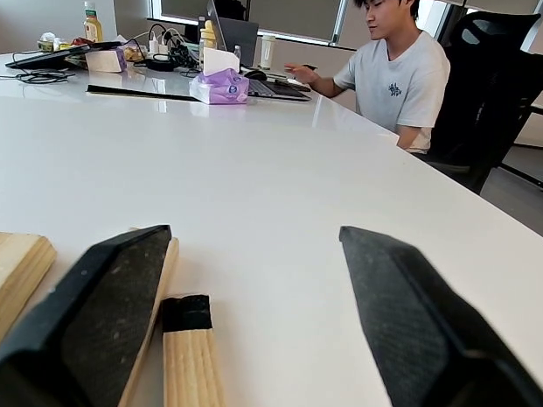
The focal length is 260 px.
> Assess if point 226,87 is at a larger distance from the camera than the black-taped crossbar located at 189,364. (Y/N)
Y
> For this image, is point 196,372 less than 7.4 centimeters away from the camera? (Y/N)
N
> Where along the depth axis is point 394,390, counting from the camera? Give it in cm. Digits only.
6.4
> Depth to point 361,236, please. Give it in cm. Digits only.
8.7
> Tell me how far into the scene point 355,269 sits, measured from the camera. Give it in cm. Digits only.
8.9
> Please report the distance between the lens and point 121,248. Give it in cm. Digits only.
7.0
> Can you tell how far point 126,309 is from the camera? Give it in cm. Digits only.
6.9
